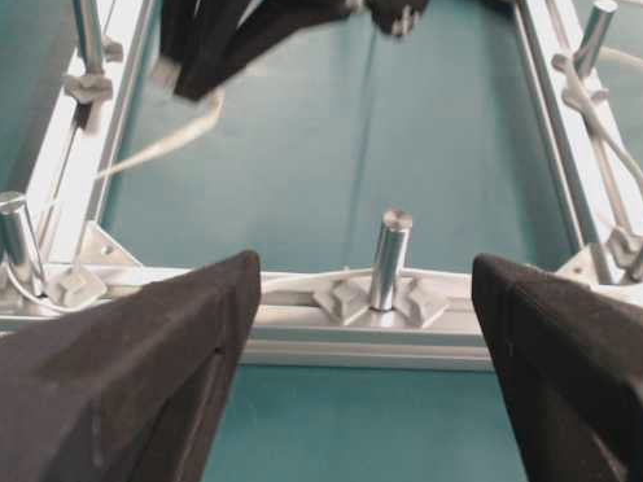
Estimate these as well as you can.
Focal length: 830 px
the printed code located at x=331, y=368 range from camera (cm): Not in view
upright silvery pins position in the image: x=388, y=258
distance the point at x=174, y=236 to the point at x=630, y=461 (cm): 34.9
